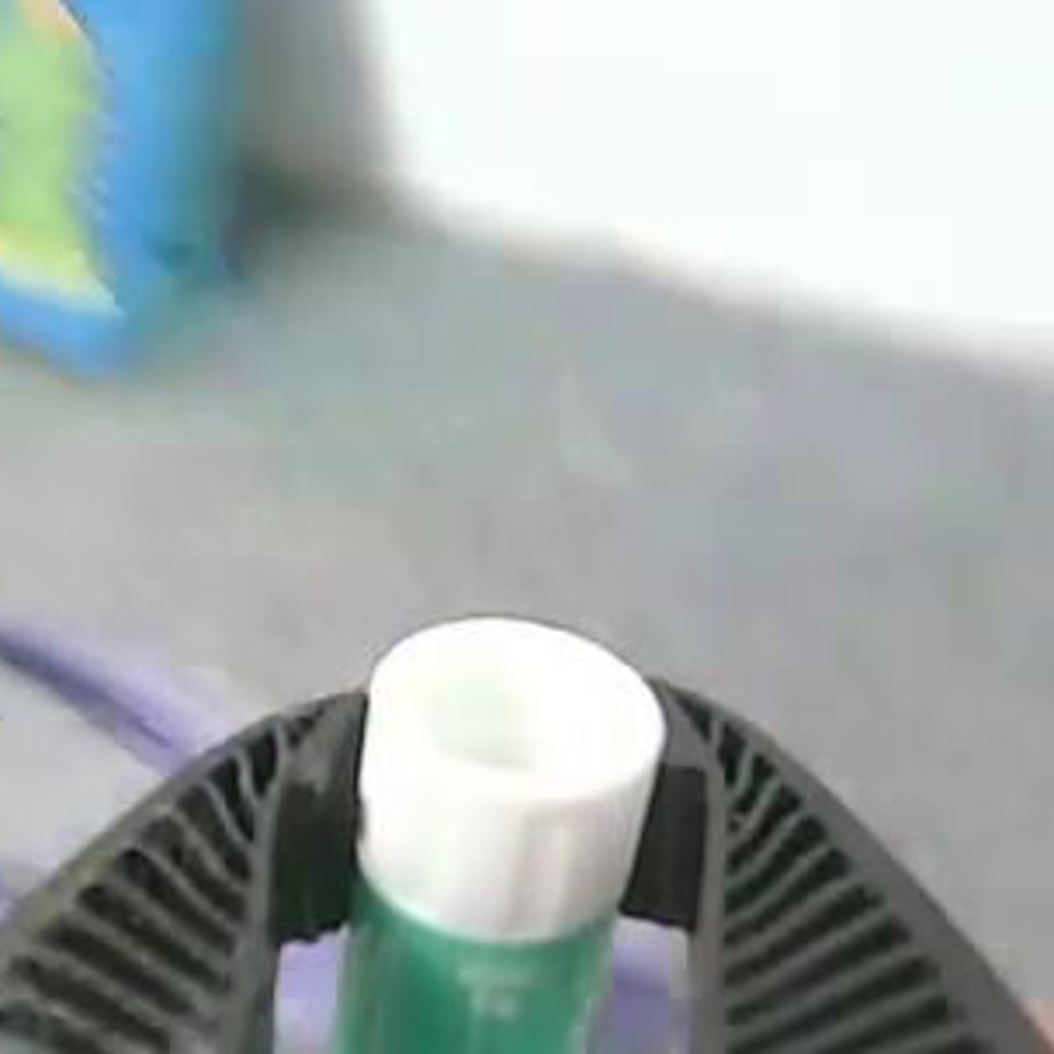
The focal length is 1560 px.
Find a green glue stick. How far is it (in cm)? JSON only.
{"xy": [473, 1000], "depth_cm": 11.7}
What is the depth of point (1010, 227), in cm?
53.7
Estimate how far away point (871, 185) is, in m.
0.56
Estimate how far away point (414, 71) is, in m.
0.63
